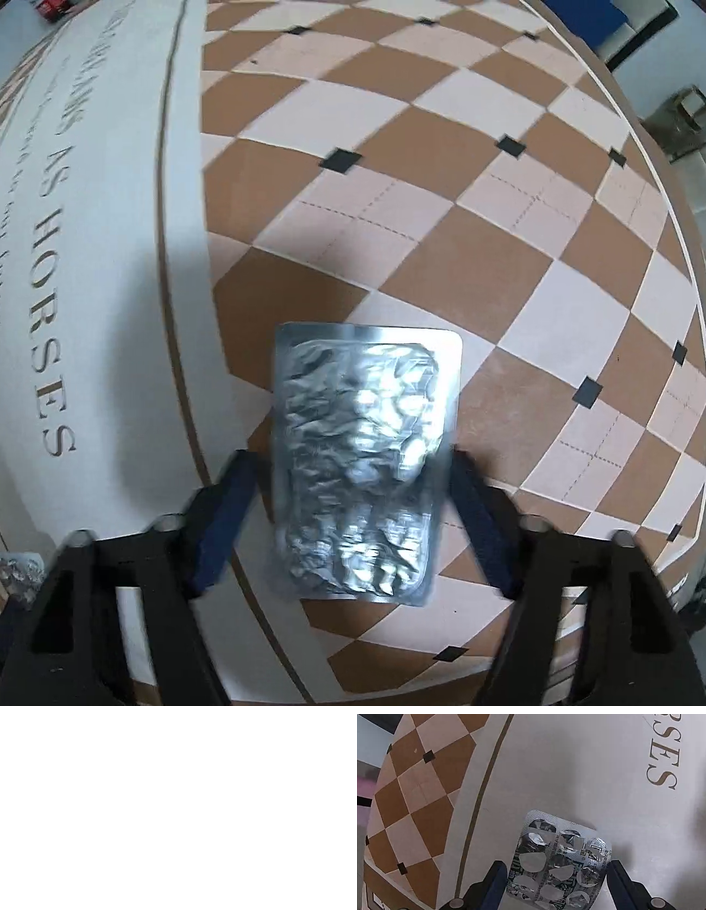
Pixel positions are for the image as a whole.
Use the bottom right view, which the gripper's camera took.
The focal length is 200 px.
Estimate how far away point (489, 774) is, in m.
0.155
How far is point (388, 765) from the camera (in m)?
0.170
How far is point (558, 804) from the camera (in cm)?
14.7
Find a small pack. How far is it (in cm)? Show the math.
Position in the image: (559, 867)
Opposite edges: (514, 853), (602, 883)
Apparent size = sqrt((602 - 514)^2 + (883 - 853)^2) = 93 px
Actual size ≈ 5.3 cm
Depth = focal length * actual size / apparent size = 200 * 5.3 / 93 = 11.4 cm
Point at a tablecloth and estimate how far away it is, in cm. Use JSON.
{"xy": [587, 737], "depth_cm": 15.0}
